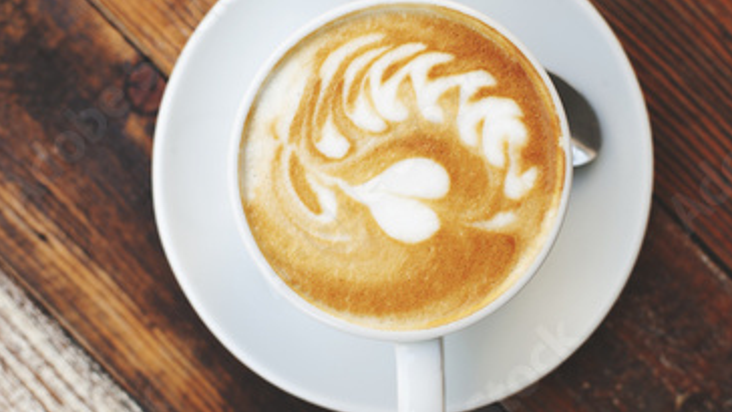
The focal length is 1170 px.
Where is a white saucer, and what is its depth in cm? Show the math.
Location: (507, 328)
Edge pixels: (157, 199), (648, 139)
Span in pixels = √((648 - 157)² + (199 - 139)²) = 495 px
Actual span ≈ 15.7 cm
Distance = focal length × actual span / span in pixels = 1170 × 15.7 / 495 = 37.1 cm
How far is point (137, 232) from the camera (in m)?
0.41
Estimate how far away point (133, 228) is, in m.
0.40
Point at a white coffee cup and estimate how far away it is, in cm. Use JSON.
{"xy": [405, 340], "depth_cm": 33.5}
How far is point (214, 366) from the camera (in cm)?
40.6
